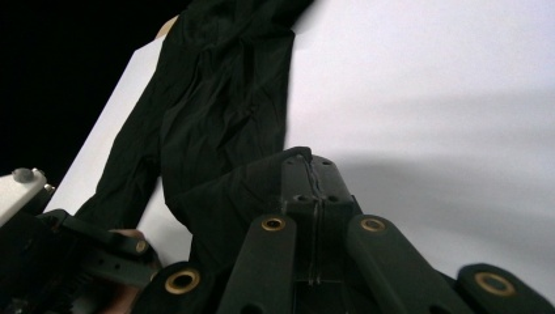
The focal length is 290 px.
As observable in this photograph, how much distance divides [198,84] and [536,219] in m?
0.313

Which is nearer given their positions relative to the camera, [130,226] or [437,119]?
[437,119]

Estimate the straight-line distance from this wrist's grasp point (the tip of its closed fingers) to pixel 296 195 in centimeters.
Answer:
3.1

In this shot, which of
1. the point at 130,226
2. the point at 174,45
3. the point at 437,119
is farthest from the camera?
the point at 174,45

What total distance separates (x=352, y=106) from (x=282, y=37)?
12.0 centimetres

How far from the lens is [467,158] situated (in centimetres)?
11.8

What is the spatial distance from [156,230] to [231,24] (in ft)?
0.803

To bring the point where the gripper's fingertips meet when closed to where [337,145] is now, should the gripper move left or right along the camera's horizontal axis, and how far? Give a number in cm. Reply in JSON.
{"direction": "right", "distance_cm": 2.6}

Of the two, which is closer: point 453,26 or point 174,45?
point 453,26

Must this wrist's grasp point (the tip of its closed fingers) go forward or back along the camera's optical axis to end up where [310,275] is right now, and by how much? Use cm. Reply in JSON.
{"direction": "back", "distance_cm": 2.3}

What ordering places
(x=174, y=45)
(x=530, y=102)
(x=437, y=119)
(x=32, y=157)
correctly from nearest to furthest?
1. (x=530, y=102)
2. (x=437, y=119)
3. (x=174, y=45)
4. (x=32, y=157)

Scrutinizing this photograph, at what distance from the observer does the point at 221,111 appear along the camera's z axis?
0.843 feet

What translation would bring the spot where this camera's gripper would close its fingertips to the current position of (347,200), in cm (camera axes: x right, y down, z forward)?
(1.1, 0.6, -3.4)

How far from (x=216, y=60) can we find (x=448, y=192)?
0.268 m

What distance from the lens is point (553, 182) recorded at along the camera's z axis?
0.098 metres

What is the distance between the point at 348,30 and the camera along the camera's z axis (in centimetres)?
20.3

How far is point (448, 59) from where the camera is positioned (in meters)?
0.143

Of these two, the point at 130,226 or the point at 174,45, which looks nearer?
the point at 130,226

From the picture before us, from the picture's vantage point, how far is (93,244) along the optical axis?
171 mm

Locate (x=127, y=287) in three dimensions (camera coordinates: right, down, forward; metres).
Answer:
(-0.089, 0.078, 0.168)

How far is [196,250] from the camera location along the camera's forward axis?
19.9 centimetres

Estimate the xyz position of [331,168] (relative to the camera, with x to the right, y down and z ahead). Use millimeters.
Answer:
(20, 4, 105)

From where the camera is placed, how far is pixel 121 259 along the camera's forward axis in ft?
0.550

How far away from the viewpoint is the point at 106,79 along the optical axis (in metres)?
0.675

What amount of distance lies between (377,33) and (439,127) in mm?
84

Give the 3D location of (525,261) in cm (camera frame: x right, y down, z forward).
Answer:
(8.3, 3.5, 9.4)

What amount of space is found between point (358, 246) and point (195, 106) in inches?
9.78
